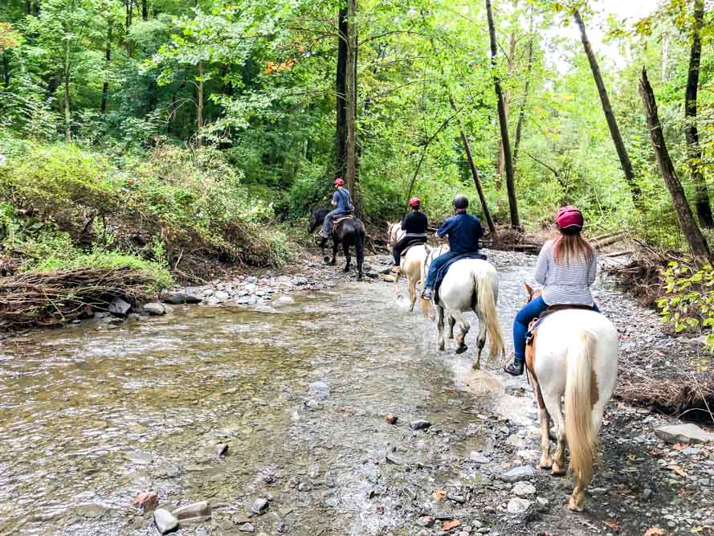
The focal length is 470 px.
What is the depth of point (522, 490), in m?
3.742
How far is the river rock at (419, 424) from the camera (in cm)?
478.9
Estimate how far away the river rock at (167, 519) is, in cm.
311.1
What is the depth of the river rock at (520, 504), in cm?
353.3
